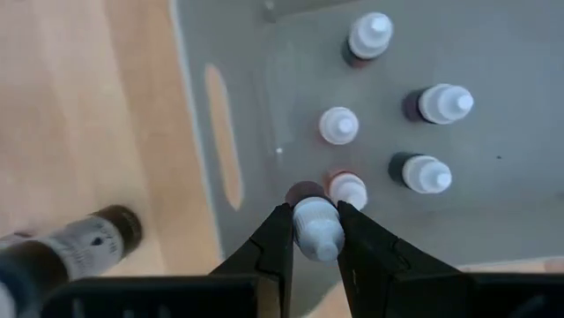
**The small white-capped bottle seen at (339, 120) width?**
2.1 cm.

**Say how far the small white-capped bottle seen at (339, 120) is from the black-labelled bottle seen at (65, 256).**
14.5 cm.

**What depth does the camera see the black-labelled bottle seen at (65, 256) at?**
13.0 cm.

